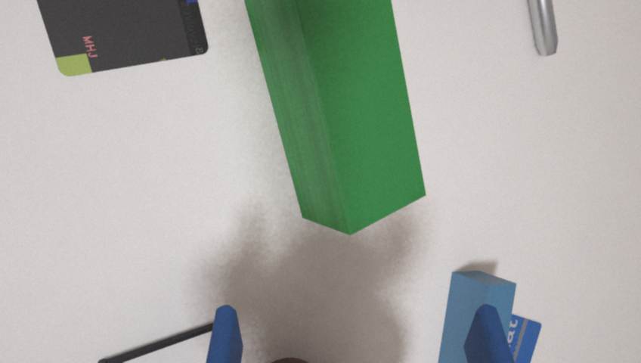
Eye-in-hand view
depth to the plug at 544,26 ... 29.0 centimeters.
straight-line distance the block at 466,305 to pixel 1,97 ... 24.6 centimeters.
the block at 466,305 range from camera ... 27.5 centimeters.
